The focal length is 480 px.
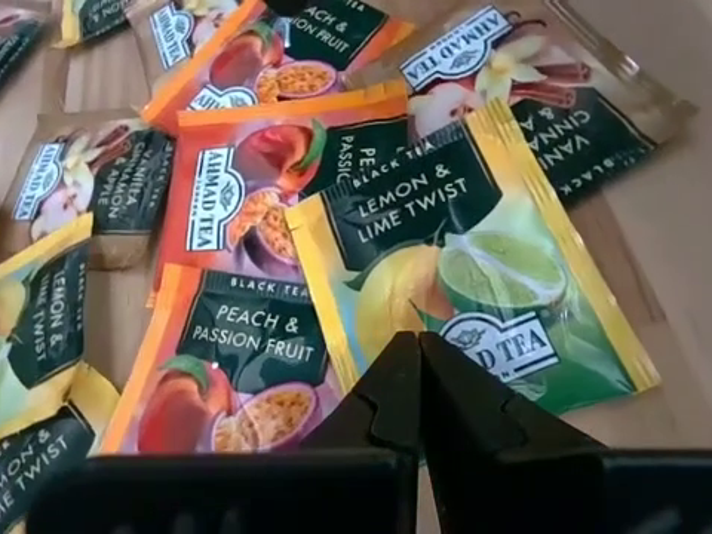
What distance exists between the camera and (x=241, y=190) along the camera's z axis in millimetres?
142

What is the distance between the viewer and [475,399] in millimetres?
71

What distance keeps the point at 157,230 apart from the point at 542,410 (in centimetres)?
12.5

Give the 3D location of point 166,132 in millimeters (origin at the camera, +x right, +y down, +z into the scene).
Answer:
(-64, -45, 164)

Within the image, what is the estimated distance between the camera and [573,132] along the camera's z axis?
0.12m

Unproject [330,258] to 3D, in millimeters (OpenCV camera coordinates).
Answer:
(-6, -2, 124)

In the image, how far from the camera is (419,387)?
0.252ft

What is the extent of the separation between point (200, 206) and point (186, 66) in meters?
0.06

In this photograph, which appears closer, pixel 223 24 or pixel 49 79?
pixel 223 24

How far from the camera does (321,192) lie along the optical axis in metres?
0.13

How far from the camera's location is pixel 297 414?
11.4 centimetres

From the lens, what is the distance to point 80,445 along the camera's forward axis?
5.06 inches

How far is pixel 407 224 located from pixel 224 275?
52mm

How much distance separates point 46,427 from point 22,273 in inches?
2.15

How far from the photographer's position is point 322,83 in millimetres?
149

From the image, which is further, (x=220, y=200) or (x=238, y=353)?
(x=220, y=200)

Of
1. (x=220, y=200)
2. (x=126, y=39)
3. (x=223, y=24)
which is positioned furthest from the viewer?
(x=126, y=39)
